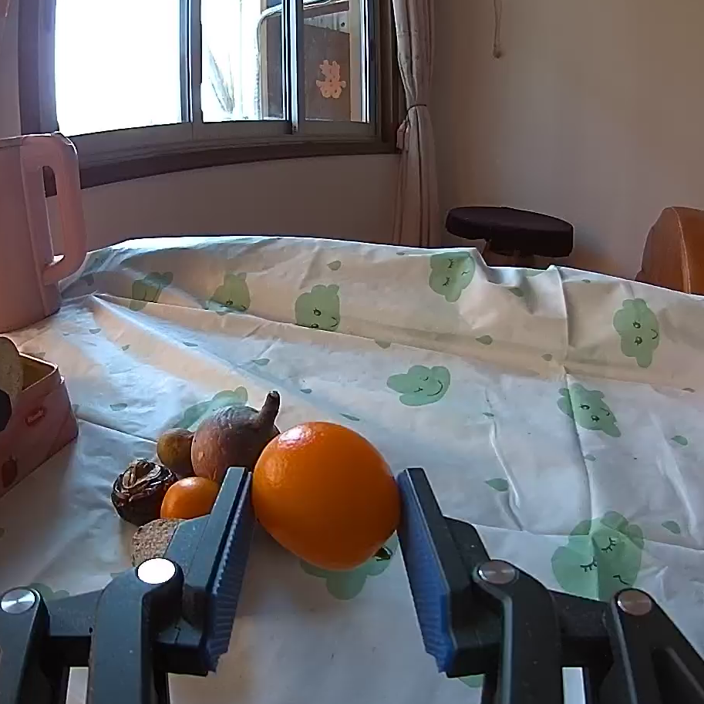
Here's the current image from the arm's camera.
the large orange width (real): 4 cm
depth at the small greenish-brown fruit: 24 cm
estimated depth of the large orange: 10 cm
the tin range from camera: 23 cm
